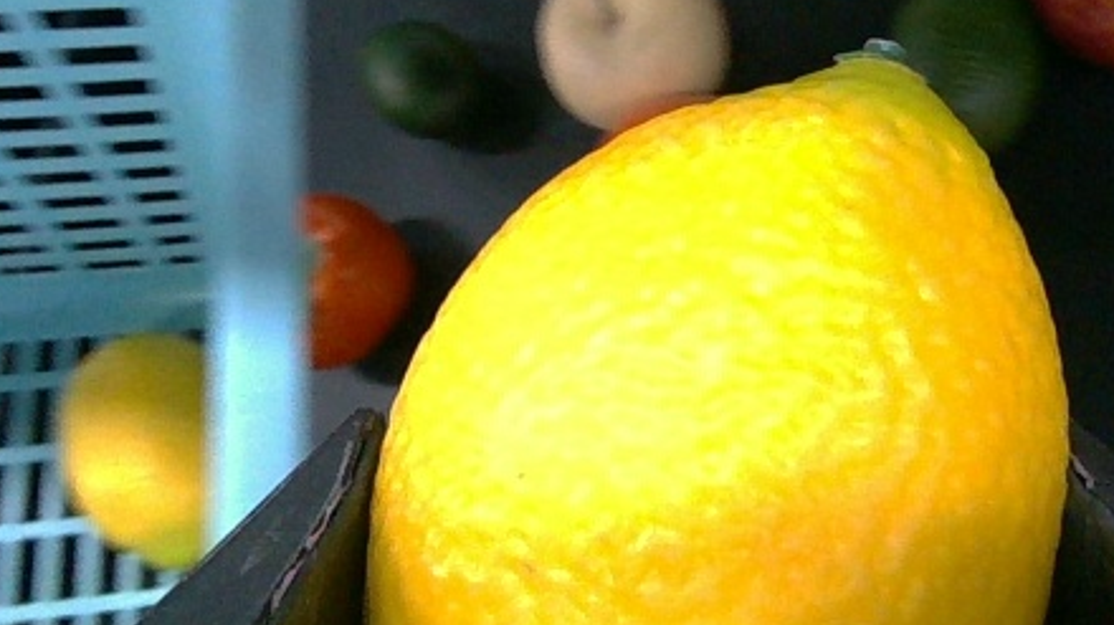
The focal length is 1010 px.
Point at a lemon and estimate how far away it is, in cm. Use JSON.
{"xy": [720, 489], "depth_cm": 6.8}
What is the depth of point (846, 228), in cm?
7.3
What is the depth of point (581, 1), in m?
0.451
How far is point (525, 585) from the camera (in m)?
0.069
